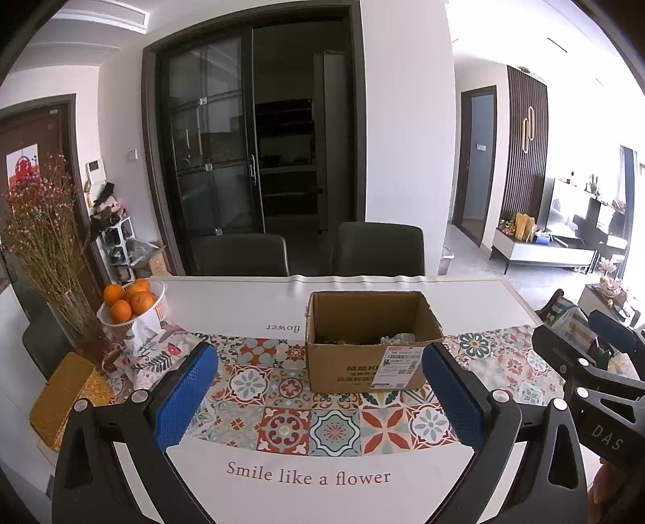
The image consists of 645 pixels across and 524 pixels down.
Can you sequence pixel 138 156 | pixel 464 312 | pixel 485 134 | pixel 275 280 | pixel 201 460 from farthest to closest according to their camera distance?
pixel 485 134 → pixel 138 156 → pixel 275 280 → pixel 464 312 → pixel 201 460

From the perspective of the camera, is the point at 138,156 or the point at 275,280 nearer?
the point at 275,280

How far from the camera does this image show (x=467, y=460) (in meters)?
0.293

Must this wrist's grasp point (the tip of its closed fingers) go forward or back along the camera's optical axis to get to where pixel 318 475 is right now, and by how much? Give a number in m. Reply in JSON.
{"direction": "forward", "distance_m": 0.185}

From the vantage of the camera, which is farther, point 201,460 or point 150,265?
point 150,265

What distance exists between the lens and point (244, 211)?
69.06 inches

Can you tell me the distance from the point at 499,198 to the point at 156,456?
317.8cm

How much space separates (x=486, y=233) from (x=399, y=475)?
3131mm

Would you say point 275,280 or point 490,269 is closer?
point 275,280

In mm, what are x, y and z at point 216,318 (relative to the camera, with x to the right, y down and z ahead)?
(-304, 130, 681)

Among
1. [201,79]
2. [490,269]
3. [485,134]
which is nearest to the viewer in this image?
[201,79]

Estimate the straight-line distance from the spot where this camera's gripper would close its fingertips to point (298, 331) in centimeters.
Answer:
51.8

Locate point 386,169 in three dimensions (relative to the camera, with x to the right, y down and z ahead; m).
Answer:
(0.420, -0.657, 1.427)

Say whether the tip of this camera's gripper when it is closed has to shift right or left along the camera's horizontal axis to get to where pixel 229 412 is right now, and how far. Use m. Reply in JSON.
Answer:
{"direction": "left", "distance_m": 0.183}

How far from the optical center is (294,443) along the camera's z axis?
0.370m

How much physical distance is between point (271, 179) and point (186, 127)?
2.013 metres

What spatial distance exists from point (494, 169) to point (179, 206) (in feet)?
10.846

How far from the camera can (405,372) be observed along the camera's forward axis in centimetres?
41.7

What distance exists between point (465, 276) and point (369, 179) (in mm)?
913

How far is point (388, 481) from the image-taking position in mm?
293

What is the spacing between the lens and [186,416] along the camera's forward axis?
7.6 cm

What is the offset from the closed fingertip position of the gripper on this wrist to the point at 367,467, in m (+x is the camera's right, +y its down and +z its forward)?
(0.081, 0.295, 0.191)

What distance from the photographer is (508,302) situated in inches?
26.40

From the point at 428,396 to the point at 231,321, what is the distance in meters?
0.545

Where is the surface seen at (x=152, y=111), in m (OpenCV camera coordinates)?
(-1.250, -1.220, 1.237)

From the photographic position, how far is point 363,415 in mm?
418

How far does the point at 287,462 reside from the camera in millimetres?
336
